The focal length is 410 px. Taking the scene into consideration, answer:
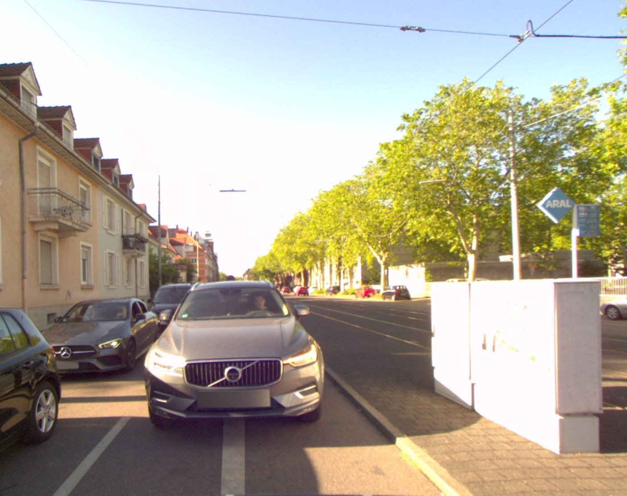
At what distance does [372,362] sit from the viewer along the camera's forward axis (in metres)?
8.23

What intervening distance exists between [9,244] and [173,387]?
1171cm

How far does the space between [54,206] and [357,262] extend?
1953 inches

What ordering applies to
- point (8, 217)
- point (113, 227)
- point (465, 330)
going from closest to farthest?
point (465, 330) < point (8, 217) < point (113, 227)

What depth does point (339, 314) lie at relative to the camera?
21.0 meters

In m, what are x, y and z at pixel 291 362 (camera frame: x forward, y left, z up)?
(3.97, 0.24, -1.13)

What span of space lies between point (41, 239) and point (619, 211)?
170 feet

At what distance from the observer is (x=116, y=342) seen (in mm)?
6719

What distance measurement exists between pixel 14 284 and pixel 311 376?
12385mm

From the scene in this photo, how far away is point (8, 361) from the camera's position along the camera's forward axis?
133 inches

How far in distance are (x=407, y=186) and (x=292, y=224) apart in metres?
48.0

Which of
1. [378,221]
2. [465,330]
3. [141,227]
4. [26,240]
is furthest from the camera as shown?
[378,221]

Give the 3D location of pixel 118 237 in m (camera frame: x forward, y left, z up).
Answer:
(24.03, 12.33, 0.78)

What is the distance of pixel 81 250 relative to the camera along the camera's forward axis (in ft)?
58.2

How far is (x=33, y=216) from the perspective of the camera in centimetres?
1322

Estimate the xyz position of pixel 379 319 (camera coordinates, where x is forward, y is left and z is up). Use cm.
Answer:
(1753, -254, -301)

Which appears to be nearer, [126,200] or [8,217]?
[8,217]

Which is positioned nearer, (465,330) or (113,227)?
(465,330)

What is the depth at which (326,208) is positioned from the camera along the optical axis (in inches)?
2034

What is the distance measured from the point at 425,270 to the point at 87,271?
116 ft

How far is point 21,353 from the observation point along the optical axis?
142 inches

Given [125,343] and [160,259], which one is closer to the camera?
[125,343]

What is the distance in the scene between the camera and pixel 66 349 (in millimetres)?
6131
